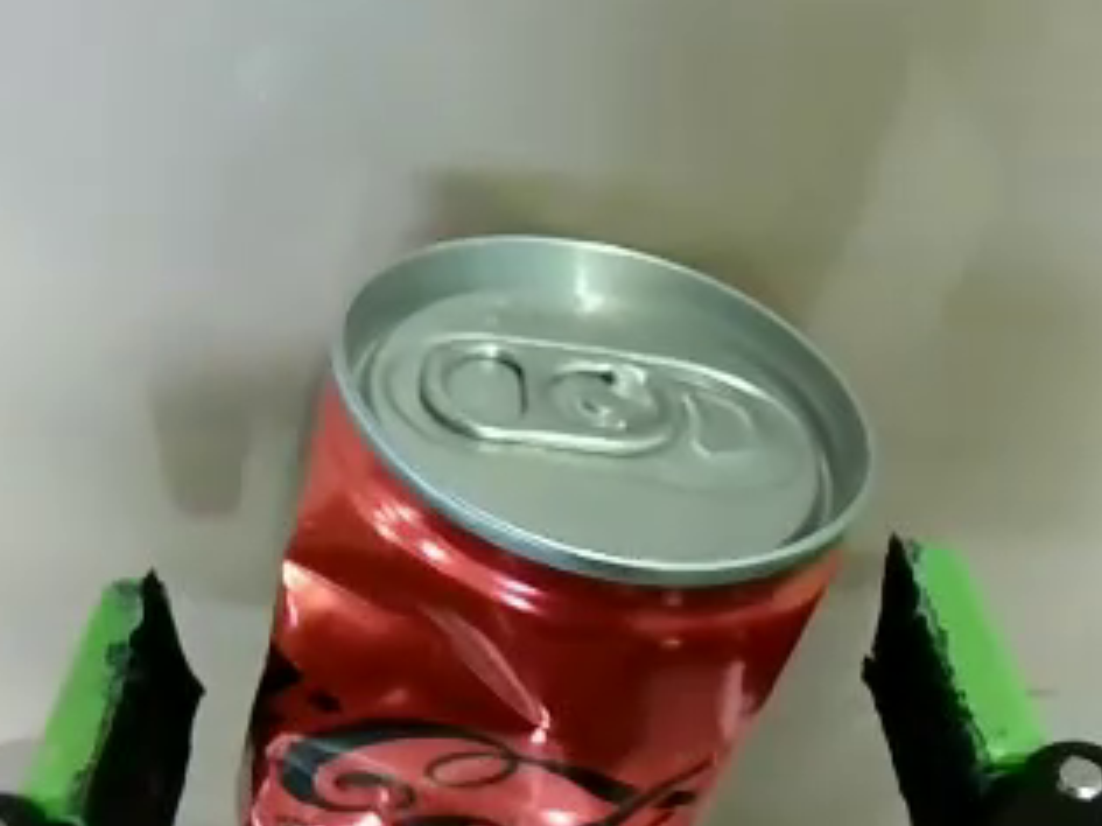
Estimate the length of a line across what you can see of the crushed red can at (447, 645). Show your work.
Physical span ~ 4.5 cm
Endpoints: (281, 604), (745, 720)
Span in the image = sqrt((745 - 281)**2 + (720 - 604)**2) = 478 px
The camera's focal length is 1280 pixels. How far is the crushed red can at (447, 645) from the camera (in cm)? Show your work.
Distance from the camera = focal length * physical span / span in the image = 1280 * 4.5 / 478 = 12.1 cm
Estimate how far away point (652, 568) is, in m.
0.104
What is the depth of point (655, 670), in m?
0.109
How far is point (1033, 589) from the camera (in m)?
0.155
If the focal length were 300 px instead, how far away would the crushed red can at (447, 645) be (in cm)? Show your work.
Distance from the camera = focal length * physical span / span in the image = 300 * 4.5 / 478 = 2.8 cm
